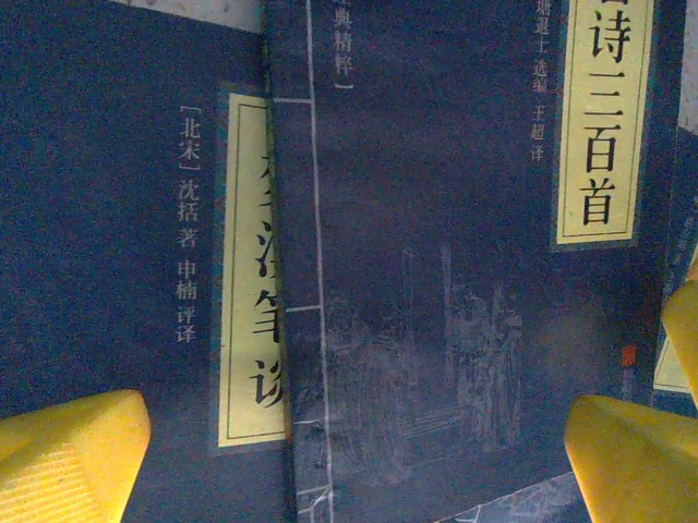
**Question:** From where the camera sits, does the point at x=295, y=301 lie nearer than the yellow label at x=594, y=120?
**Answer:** yes

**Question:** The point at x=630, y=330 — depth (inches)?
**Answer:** Measured from the camera, the point at x=630, y=330 is 5.8 inches away.

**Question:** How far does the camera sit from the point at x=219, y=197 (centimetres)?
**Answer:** From where the picture was taken, the point at x=219, y=197 is about 10.2 centimetres away.

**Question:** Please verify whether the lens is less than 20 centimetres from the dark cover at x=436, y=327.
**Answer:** yes

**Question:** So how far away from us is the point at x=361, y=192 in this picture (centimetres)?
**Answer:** The point at x=361, y=192 is at a depth of 10.6 centimetres.

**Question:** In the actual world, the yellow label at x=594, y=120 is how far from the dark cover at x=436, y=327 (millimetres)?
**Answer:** The segment joining the yellow label at x=594, y=120 and the dark cover at x=436, y=327 has a length of 80 millimetres.

